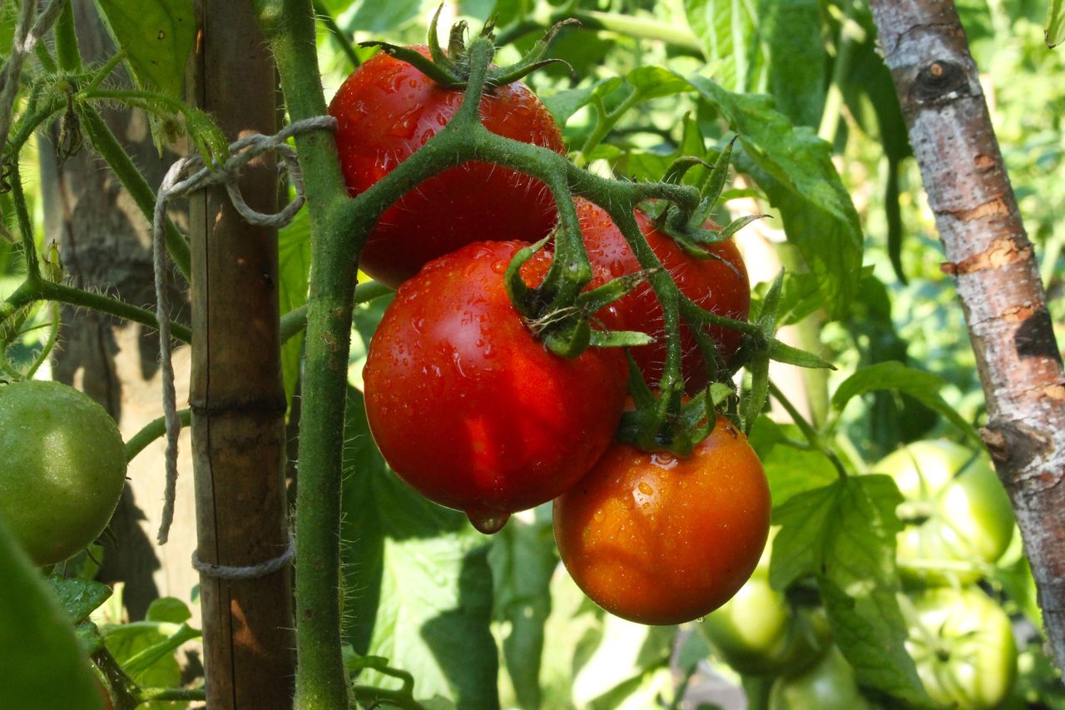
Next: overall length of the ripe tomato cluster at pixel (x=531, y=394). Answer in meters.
About 0.15 m, I think.
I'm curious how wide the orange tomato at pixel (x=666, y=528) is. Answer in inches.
2 in
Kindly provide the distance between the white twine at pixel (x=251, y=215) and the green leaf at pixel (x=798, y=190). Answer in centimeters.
~18 cm
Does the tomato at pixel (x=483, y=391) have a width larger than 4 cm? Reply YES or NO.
YES
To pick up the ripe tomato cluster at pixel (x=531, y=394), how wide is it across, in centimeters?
roughly 10 cm
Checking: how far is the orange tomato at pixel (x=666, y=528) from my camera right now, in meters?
About 0.36 m.
